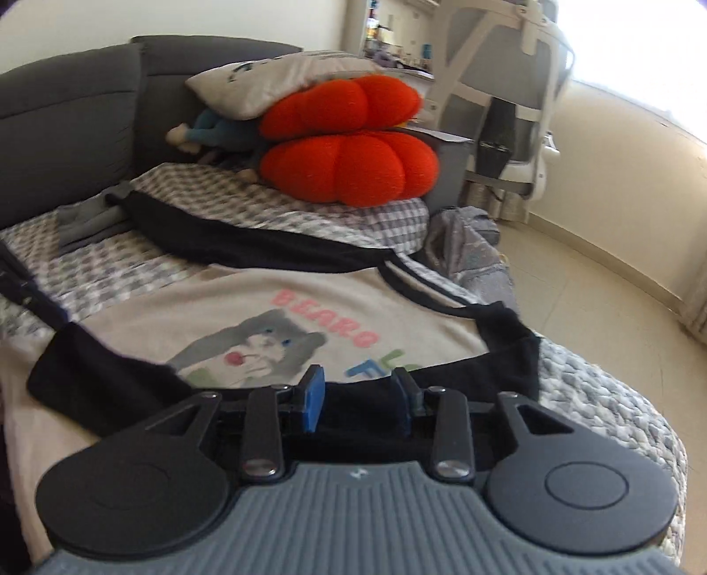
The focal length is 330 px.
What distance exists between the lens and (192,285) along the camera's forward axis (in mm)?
306

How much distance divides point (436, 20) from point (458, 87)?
22.9 centimetres

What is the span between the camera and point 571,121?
1.508 m

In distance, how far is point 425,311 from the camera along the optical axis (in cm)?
32.3

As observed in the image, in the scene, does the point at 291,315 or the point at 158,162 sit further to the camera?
the point at 158,162

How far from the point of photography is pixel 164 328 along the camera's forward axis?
25.7 centimetres

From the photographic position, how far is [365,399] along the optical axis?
0.220 meters

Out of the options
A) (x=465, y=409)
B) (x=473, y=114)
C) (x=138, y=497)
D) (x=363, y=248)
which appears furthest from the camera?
(x=473, y=114)

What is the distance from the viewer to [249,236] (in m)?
0.400

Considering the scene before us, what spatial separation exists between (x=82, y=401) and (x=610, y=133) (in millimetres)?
2336

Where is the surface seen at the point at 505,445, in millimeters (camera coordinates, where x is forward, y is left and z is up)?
(64, -34, -35)

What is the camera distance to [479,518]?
0.136ft

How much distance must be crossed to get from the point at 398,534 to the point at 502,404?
0.051 meters

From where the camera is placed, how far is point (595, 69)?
1.235 metres

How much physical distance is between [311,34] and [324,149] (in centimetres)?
100.0

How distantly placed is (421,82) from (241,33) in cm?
71.2

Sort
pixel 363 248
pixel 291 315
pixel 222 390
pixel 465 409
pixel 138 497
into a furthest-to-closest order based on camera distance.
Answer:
pixel 363 248
pixel 291 315
pixel 222 390
pixel 465 409
pixel 138 497

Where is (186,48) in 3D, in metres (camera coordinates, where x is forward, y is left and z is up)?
(0.658, 0.491, 0.711)

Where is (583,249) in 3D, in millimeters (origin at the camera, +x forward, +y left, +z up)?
(1714, -1446, 280)

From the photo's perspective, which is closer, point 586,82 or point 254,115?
point 254,115

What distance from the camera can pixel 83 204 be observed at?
455mm

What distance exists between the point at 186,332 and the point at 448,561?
0.276 metres

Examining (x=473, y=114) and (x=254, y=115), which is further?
(x=473, y=114)
